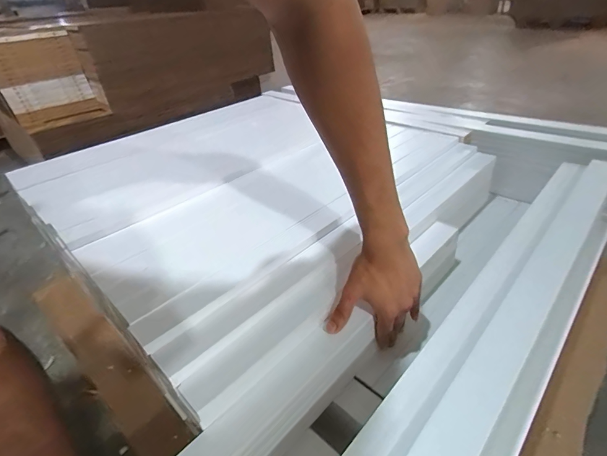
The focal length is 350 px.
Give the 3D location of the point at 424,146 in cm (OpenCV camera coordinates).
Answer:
(31.3, -20.9, 89.0)

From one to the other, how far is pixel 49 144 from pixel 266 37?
1.040m

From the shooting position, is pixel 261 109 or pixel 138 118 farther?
pixel 138 118

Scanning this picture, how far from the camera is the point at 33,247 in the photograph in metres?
1.530

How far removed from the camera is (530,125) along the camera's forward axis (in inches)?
32.42

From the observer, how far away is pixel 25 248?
1.522 m

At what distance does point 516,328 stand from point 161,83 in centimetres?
161.3

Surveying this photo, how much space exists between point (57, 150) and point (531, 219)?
1611mm

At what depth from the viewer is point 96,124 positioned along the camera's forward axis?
1413mm

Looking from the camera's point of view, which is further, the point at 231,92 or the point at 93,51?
the point at 231,92

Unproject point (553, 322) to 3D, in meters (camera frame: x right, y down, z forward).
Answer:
(0.698, 0.264, 0.940)

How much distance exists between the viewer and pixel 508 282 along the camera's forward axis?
1068 millimetres

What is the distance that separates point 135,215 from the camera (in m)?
0.644

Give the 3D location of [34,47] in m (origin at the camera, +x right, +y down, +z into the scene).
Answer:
(-0.965, -0.651, 1.351)

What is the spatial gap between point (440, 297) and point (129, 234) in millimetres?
1055

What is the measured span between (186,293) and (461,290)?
1010 mm

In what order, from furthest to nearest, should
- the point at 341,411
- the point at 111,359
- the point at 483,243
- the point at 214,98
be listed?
the point at 214,98
the point at 483,243
the point at 111,359
the point at 341,411

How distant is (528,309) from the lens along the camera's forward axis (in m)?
1.002

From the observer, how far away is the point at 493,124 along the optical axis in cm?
87.3

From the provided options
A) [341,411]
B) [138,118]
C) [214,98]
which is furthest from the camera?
[214,98]

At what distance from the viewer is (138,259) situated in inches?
21.28

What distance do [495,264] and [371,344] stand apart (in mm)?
754

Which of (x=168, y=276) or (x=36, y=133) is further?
(x=36, y=133)
